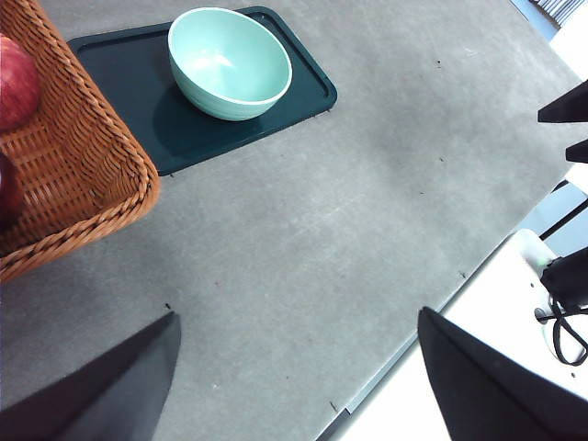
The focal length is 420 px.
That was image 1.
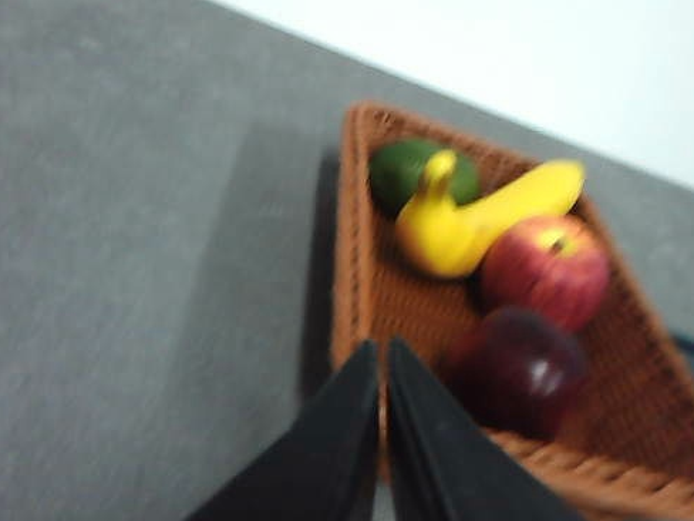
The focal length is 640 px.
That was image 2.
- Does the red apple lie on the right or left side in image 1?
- Left
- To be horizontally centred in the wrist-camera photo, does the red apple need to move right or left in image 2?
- Left
